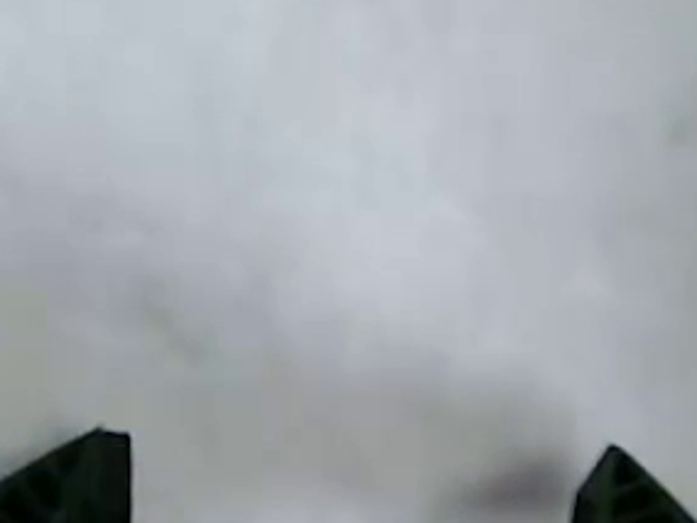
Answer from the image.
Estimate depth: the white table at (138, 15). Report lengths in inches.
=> 5.1
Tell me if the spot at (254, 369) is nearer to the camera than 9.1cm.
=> No.
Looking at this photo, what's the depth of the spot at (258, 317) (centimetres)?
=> 13.3
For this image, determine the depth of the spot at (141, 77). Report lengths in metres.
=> 0.130
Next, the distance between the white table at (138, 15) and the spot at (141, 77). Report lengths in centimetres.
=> 0.7
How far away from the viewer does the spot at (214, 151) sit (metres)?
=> 0.132
